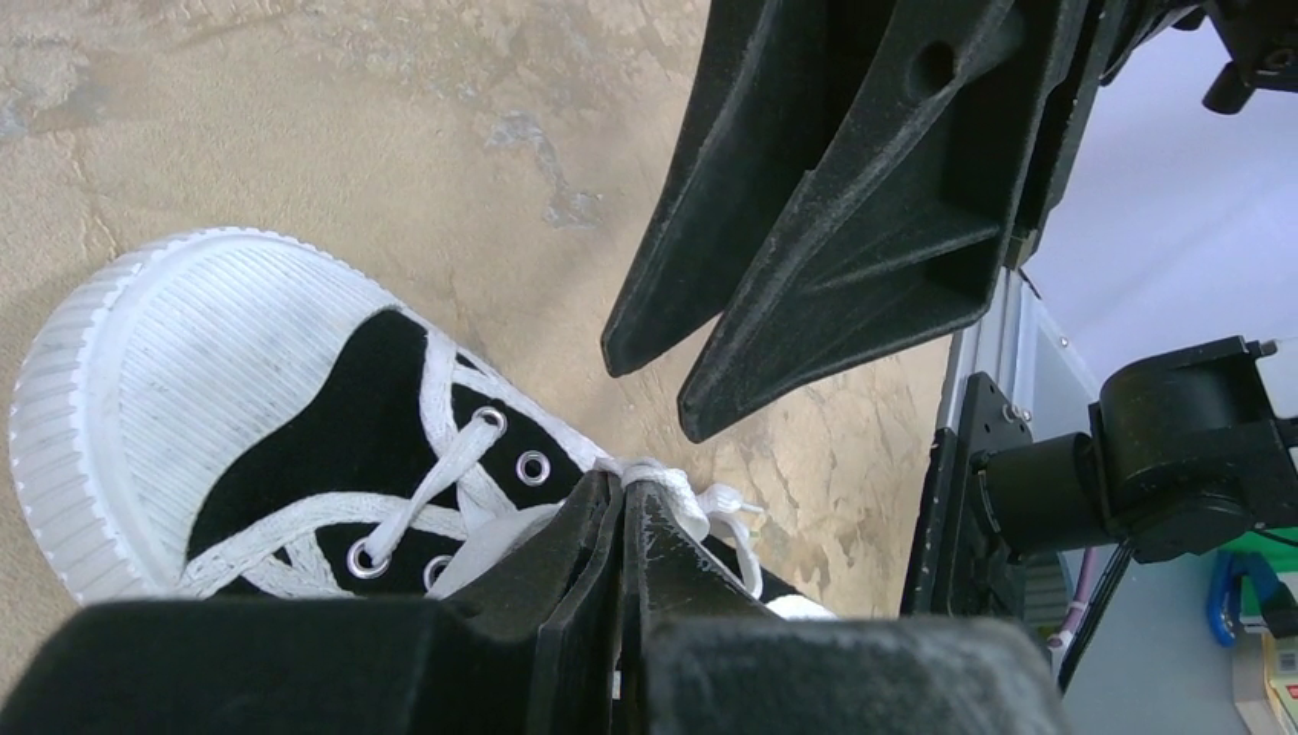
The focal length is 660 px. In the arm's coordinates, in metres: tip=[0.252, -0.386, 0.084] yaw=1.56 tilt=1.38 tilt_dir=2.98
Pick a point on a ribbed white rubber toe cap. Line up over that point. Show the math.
Ribbed white rubber toe cap: at (182, 356)
Spot straight below the gripper: (485, 547)
Offset right in the image ≈ -0.086 m
Offset up in the image ≈ 0.016 m
Image right, in the arm's axes = (cos(yaw), sin(yaw)) = (cos(1.56), sin(1.56)) = (0.011, 1.000)
Image up, in the arm's axes = (-sin(yaw), cos(yaw)) = (-1.000, 0.011)
Move = offset right · image right + offset up · image up = -0.086 · (0.011, 1.000) + 0.016 · (-1.000, 0.011) = (-0.017, -0.086) m
Target = tip + move = (0.252, -0.386) + (-0.017, -0.086) = (0.235, -0.472) m
Length of the move = √((-0.017)² + (-0.086)²) = 0.088 m
Lined up already (within 0.02 m)? 0.088 ≥ 0.02, so no
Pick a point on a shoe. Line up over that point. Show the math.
Shoe: at (254, 420)
Spot straight below the gripper: (485, 547)
Offset right in the image ≈ -0.071 m
Offset up in the image ≈ 0.007 m
Image right, in the arm's axes = (cos(yaw), sin(yaw)) = (cos(1.56), sin(1.56)) = (0.011, 1.000)
Image up, in the arm's axes = (-sin(yaw), cos(yaw)) = (-1.000, 0.011)
Move = offset right · image right + offset up · image up = -0.071 · (0.011, 1.000) + 0.007 · (-1.000, 0.011) = (-0.008, -0.071) m
Target = tip + move = (0.252, -0.386) + (-0.008, -0.071) = (0.244, -0.457) m
Length of the move = √((-0.008)² + (-0.071)²) = 0.071 m
Lined up already (within 0.02 m)? 0.071 ≥ 0.02, so no
